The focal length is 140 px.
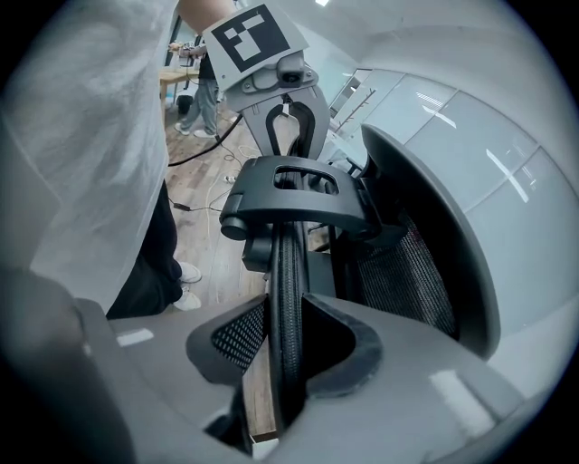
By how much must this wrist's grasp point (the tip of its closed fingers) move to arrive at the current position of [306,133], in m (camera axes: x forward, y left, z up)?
(0.045, -0.028, 0.176)

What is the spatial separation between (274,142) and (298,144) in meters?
0.04

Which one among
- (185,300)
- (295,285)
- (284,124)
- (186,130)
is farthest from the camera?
(284,124)

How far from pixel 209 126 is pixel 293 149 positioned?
7.261 feet

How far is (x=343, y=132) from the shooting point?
2465mm

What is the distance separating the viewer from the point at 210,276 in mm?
882

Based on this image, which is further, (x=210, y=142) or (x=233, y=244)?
(x=210, y=142)

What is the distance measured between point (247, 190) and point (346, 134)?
127.11 inches

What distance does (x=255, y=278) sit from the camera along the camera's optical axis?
3.393ft

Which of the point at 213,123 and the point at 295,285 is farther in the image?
the point at 213,123

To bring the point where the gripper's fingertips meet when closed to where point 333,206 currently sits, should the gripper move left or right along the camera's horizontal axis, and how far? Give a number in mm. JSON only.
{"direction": "right", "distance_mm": 42}

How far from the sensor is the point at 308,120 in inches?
5.49

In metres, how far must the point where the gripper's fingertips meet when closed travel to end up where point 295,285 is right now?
0.02

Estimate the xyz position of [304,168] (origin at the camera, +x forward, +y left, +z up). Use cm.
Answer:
(12.0, -1.4, 5.8)

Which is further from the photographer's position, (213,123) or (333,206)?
(213,123)

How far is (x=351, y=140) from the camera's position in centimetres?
222.9

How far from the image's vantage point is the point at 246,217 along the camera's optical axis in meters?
0.10

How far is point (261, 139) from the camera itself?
0.484ft

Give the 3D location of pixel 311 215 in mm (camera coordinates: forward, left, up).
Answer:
(102, -17, 12)

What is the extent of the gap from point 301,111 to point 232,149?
6.511 ft

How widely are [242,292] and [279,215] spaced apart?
101.9 cm

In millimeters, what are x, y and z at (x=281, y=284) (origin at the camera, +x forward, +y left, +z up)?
(96, 6, -39)

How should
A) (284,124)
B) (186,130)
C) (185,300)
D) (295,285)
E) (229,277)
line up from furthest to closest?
(284,124) → (186,130) → (229,277) → (185,300) → (295,285)

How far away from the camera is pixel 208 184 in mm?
1225

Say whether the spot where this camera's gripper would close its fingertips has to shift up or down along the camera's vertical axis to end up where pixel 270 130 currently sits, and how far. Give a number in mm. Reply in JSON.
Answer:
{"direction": "up", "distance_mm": 175}

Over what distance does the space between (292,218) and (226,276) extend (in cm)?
102.0

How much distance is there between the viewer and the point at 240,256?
1.06 metres
